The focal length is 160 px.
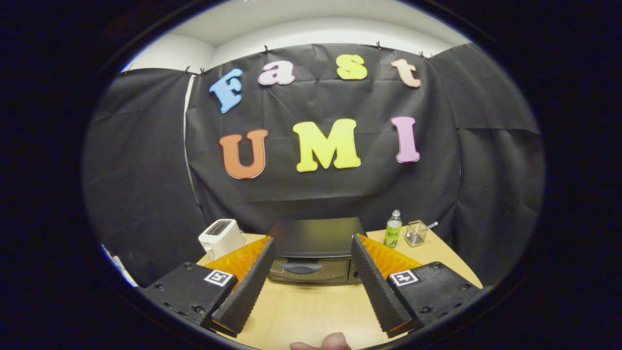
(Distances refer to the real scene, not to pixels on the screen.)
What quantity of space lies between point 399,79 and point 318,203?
3.519 ft

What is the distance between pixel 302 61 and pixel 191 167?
107.9 cm

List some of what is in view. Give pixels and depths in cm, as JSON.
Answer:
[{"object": "toaster oven", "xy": [313, 253], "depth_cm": 39.1}]

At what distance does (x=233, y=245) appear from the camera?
0.573m

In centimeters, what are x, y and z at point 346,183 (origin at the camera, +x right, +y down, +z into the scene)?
(16.6, 3.7, 83.6)

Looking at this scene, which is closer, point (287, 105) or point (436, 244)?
point (436, 244)

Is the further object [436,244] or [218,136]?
[218,136]

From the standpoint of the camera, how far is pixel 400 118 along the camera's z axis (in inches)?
30.13

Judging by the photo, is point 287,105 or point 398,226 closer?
point 398,226

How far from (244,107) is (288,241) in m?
0.866

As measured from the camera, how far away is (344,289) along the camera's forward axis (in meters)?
0.384

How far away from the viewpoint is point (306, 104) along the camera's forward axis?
79.0 centimetres

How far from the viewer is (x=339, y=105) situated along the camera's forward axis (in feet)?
2.585

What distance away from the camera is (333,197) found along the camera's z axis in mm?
841

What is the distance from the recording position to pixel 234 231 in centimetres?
61.8

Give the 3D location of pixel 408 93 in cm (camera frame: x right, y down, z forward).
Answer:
(61.0, -63.3, 73.1)

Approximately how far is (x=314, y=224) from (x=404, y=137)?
73.7cm

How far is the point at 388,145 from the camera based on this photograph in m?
0.795
